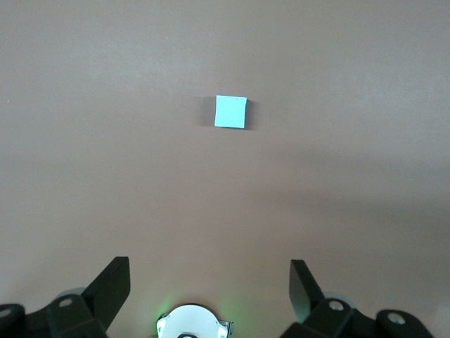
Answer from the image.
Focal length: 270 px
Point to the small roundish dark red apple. I don't see the small roundish dark red apple anywhere in the frame.
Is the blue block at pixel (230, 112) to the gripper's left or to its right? right
